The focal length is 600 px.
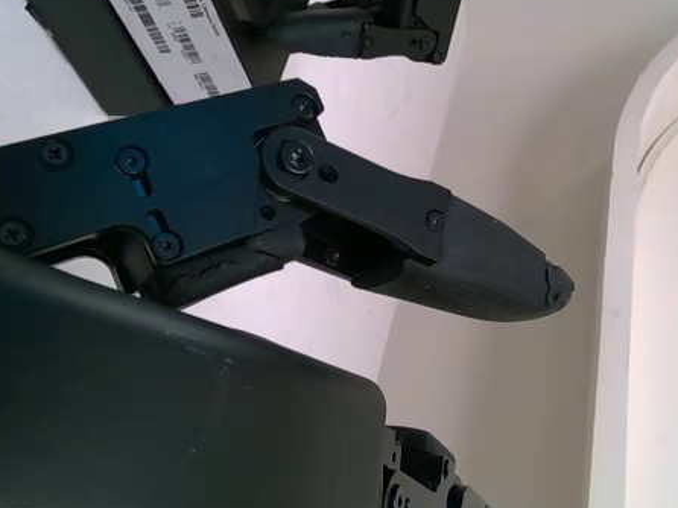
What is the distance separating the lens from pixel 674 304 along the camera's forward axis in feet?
2.97

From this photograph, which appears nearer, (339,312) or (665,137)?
(339,312)

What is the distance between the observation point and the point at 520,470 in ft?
2.96

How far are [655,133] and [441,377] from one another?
22.15 inches

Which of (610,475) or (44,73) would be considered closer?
(44,73)

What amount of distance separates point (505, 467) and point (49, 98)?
33.80 inches

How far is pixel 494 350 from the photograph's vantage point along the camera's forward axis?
1.00 m

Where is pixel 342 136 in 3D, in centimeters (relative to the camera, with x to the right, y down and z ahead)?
(0.3, -10.4, 52.7)

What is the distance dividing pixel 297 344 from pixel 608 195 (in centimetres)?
55.9

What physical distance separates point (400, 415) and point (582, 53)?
0.83m

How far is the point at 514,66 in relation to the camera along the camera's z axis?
1271 millimetres

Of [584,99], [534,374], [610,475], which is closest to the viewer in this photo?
[610,475]

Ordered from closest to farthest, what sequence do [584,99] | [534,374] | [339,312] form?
[339,312]
[534,374]
[584,99]

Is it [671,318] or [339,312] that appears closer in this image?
[339,312]

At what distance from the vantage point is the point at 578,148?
3.722 ft

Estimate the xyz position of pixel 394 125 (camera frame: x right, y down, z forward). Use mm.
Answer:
(61, -142, 655)

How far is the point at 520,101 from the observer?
122.7 centimetres

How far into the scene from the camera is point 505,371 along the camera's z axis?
97.7 cm

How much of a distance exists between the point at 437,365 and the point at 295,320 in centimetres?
58.1

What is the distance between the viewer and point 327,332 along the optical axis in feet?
1.83

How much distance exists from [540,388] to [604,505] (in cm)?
31.0

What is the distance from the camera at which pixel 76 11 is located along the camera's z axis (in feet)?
0.71

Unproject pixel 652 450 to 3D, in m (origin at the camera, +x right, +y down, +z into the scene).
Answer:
(0.427, 0.268, 0.815)
